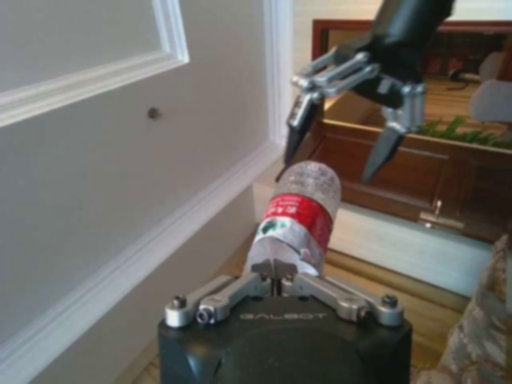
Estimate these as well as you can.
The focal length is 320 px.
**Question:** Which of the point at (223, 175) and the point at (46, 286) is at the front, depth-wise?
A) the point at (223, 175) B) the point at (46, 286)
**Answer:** B) the point at (46, 286)

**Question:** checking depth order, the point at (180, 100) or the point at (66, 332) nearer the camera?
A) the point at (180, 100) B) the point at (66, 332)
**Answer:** B) the point at (66, 332)

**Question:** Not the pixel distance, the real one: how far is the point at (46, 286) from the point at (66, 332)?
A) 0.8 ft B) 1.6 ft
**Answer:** A) 0.8 ft

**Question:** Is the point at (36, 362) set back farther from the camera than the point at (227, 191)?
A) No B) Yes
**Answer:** A) No

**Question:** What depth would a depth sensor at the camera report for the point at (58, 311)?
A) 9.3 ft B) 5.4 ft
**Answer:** B) 5.4 ft

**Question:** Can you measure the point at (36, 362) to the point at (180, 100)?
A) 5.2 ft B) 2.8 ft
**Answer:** A) 5.2 ft

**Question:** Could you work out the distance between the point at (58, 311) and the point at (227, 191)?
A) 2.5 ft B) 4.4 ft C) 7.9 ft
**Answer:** B) 4.4 ft

